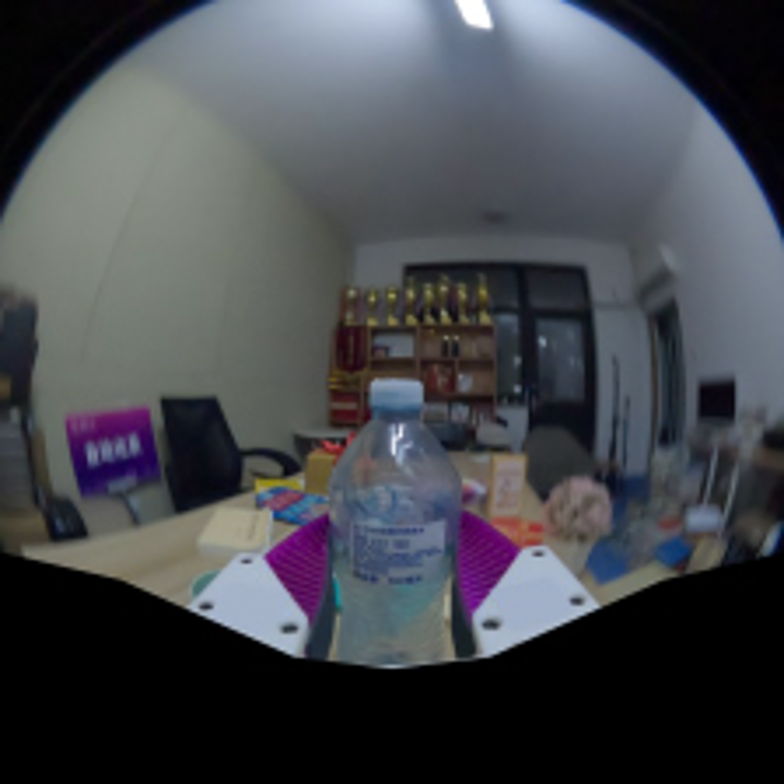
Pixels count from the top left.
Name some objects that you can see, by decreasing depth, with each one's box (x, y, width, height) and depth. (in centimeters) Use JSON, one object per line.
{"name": "gold trophy", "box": [343, 287, 17, 39], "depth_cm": 357.7}
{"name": "wooden shelf", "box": [329, 326, 168, 101], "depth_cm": 323.3}
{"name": "black office chair", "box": [522, 427, 76, 70], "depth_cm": 223.5}
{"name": "black office chair", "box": [161, 399, 140, 112], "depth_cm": 138.0}
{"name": "orange box", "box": [486, 455, 42, 63], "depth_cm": 67.5}
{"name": "pink flower bouquet", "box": [546, 476, 66, 66], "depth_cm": 34.5}

